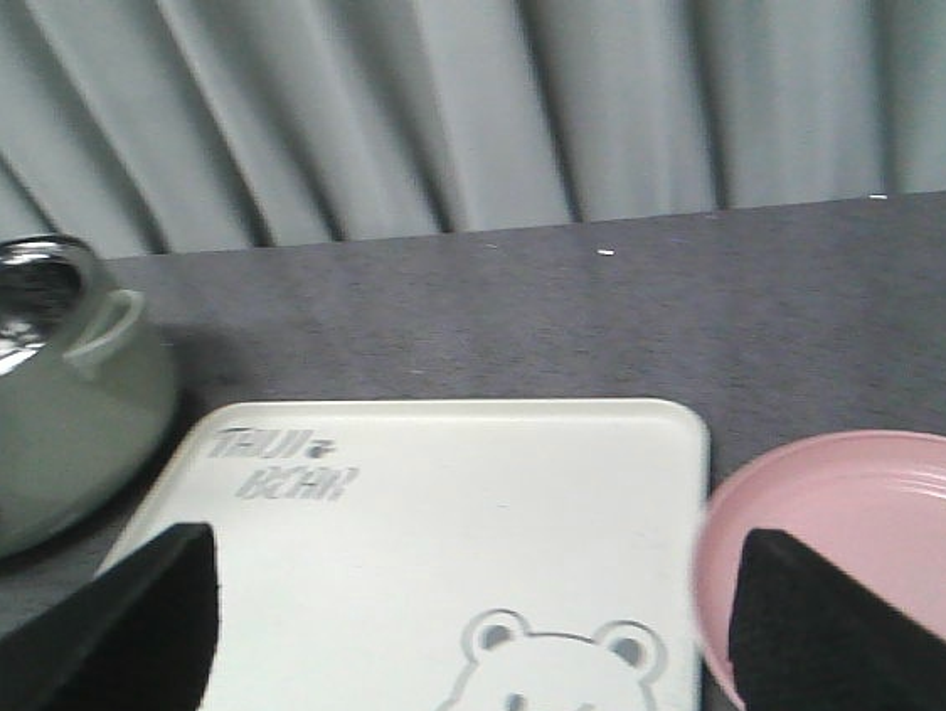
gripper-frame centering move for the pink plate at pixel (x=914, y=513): Right 23 centimeters; down 15 centimeters.
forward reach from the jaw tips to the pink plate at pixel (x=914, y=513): 28 centimeters.
